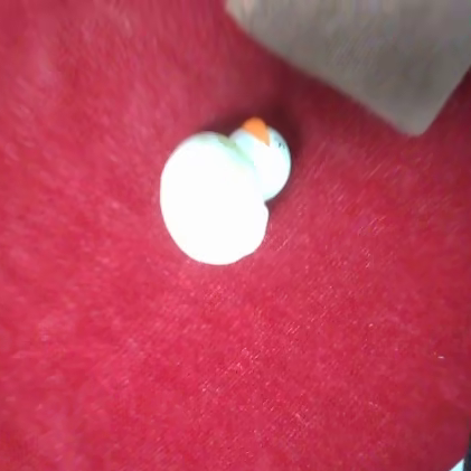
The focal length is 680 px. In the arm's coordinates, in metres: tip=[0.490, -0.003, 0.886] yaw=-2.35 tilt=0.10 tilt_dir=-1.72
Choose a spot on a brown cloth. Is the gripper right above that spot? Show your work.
Brown cloth: at (397, 55)
Spot straight below the gripper: (165, 230)
Offset right in the picture ≈ 0.081 m
Offset up in the picture ≈ 0.060 m
Picture right, in the arm's axes = (cos(yaw), sin(yaw)) = (cos(-2.35), sin(-2.35)) = (-0.703, -0.711)
Picture up, in the arm's axes = (-sin(yaw), cos(yaw)) = (0.711, -0.703)
Move = offset right · picture right + offset up · picture up = 0.081 · (-0.703, -0.711) + 0.060 · (0.711, -0.703) = (-0.014, -0.100) m
Target = tip + move = (0.490, -0.003) + (-0.014, -0.100) = (0.476, -0.103) m
Distance to move = √((-0.014)² + (-0.100)²) = 0.101 m
Lined up (within 0.02 m)? 0.101 ≥ 0.02, so no
